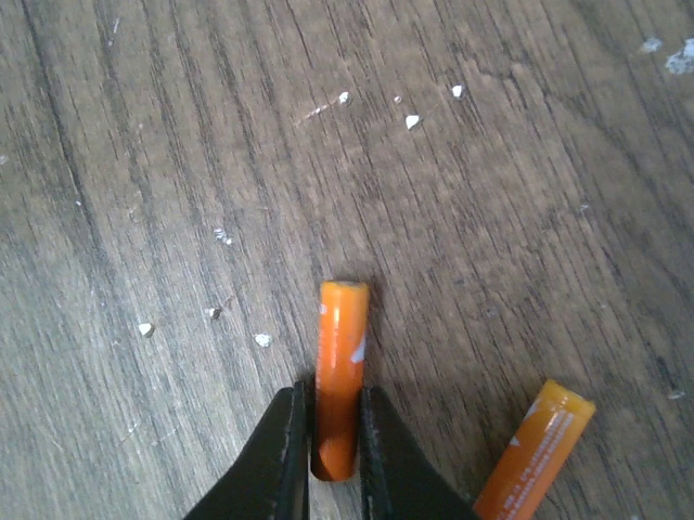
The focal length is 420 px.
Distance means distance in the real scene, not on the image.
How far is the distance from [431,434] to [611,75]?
89 millimetres

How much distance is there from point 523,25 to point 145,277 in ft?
0.347

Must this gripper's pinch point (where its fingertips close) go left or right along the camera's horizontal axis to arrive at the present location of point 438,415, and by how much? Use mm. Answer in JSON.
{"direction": "right", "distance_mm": 20}

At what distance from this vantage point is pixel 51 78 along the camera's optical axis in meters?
0.106

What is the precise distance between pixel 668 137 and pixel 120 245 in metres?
0.128

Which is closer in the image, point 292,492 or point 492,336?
point 292,492

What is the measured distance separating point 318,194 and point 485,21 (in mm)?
54

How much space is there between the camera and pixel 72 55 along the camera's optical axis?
10.5cm

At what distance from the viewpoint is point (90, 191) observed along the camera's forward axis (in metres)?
0.105

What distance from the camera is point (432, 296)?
0.096 metres

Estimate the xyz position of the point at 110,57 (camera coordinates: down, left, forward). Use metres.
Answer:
(-0.050, 0.058, 0.104)

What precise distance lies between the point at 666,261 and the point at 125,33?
5.37 inches

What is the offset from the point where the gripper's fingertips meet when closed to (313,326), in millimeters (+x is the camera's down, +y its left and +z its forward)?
(-19, 9, 4)

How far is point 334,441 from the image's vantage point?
89 millimetres

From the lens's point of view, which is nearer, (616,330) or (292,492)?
(292,492)

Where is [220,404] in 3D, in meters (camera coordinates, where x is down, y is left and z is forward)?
(0.035, 0.030, 0.102)

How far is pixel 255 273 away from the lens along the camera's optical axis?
0.330 ft

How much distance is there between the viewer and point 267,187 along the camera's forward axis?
10.0 cm

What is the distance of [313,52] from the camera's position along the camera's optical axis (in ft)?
0.322

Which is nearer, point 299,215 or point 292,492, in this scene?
point 292,492

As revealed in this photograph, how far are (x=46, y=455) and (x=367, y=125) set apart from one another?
11.6 centimetres

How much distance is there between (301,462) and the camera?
0.247 feet

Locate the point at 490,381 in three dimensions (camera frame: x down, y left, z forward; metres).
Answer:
(0.028, -0.033, 0.095)

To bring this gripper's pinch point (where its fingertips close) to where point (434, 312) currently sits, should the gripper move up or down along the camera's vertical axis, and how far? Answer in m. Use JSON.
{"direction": "up", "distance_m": 0.022}

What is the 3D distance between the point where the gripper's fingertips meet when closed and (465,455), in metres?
0.028
